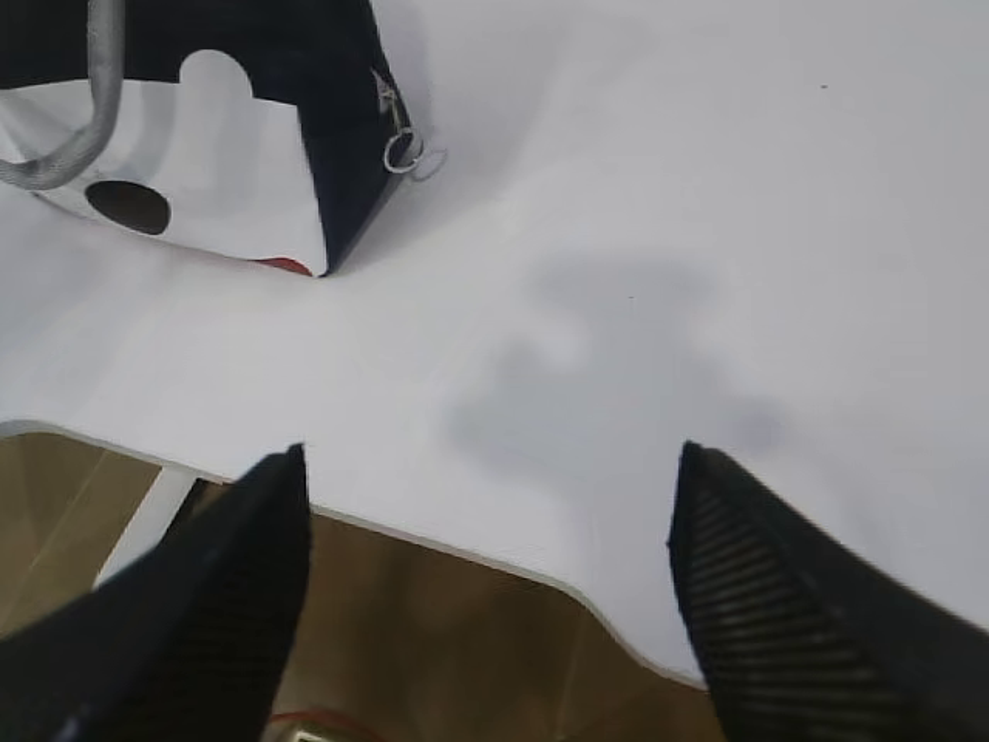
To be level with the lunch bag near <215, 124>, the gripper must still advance 33.2 centimeters.
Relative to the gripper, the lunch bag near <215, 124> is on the left.
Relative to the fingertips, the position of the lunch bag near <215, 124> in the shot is higher.
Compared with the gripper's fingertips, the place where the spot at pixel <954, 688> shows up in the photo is lower.
